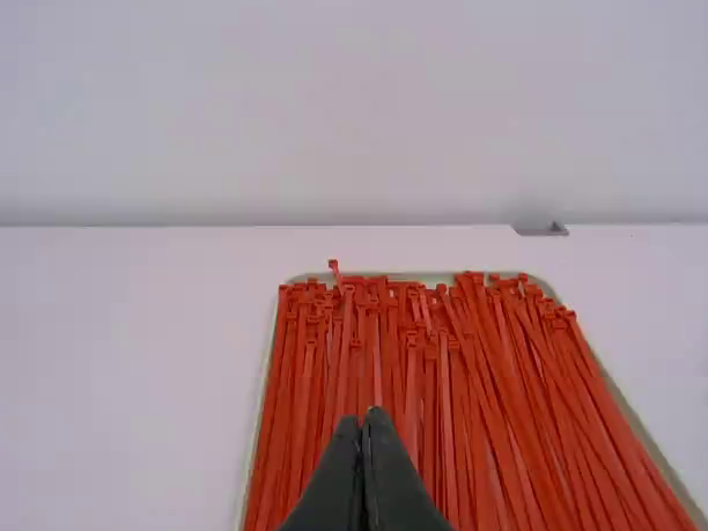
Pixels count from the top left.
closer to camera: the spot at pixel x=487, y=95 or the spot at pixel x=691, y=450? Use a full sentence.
Of the spot at pixel x=487, y=95 and the spot at pixel x=691, y=450, the one in front from the camera's view is the spot at pixel x=691, y=450.
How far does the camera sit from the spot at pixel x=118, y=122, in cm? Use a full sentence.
Looking through the camera, the spot at pixel x=118, y=122 is about 52.0 cm away.
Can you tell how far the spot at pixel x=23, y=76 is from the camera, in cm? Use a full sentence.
The range from the camera to the spot at pixel x=23, y=76 is 49.2 cm.
